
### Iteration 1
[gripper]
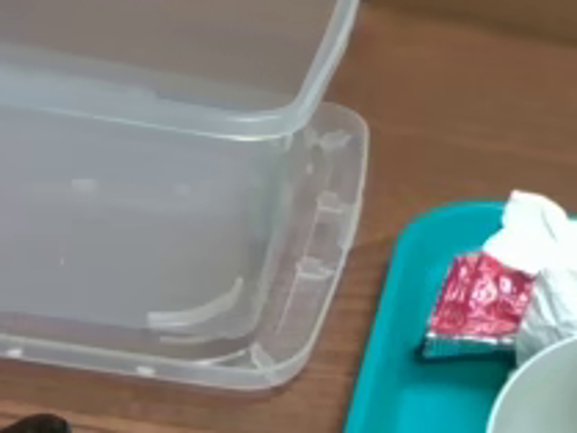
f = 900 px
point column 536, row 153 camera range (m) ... 0.463

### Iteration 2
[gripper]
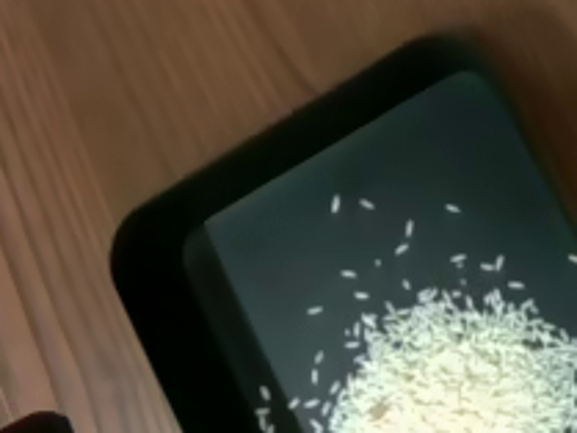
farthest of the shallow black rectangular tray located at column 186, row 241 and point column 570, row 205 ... shallow black rectangular tray located at column 186, row 241
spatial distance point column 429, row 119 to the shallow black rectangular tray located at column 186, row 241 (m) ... 0.128
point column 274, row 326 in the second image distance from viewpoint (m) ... 0.423
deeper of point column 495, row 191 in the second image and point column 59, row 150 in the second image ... point column 59, row 150 in the second image
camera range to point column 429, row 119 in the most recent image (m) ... 0.388
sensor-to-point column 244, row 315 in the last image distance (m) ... 0.429
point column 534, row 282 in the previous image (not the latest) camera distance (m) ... 0.328
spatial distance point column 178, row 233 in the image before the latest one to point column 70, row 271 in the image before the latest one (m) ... 0.044
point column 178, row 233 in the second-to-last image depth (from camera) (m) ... 0.318
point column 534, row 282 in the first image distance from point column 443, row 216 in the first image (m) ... 0.068
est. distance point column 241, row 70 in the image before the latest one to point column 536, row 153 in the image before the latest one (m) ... 0.157
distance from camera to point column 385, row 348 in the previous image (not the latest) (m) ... 0.327
